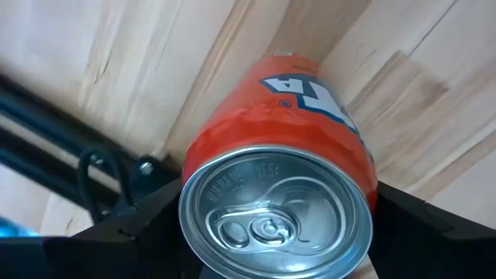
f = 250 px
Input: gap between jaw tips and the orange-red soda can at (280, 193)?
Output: 0.039 m
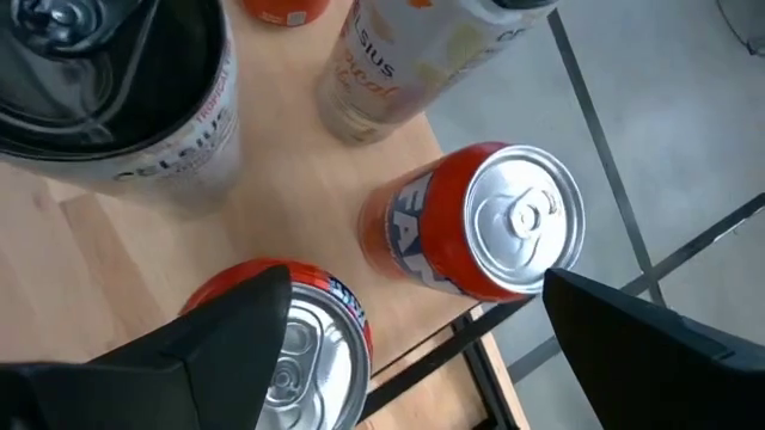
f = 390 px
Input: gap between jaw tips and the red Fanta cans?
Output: 0.040 m
